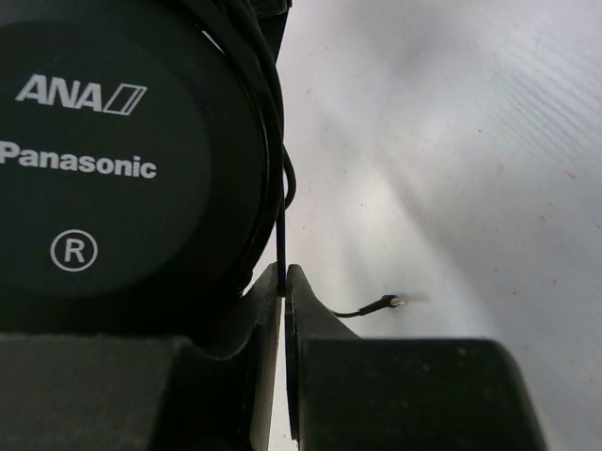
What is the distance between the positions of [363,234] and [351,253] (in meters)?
0.017

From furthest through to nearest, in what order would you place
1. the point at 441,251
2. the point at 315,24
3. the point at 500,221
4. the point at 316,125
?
the point at 315,24 → the point at 316,125 → the point at 441,251 → the point at 500,221

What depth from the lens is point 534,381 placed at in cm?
15.4

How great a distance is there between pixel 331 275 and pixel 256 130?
188 mm

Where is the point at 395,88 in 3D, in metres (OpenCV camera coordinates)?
(0.068, -0.103, 0.265)

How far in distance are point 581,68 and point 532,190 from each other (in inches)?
2.28

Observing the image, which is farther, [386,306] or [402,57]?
[402,57]

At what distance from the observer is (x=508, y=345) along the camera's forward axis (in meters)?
0.165

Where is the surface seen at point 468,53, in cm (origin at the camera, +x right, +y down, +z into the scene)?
(10.0, -10.6, 21.8)

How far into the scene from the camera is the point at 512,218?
0.578 feet

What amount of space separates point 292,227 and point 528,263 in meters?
0.209

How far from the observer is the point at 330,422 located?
30 mm

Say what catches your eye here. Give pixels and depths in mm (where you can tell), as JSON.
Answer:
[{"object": "thin black cord", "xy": [280, 244]}, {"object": "round earcup", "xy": [104, 160], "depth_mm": 90}]

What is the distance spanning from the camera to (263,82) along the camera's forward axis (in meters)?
0.105

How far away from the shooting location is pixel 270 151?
11.2 cm

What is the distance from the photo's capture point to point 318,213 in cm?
31.2

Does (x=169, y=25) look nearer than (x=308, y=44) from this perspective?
Yes

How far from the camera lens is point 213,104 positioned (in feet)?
0.323
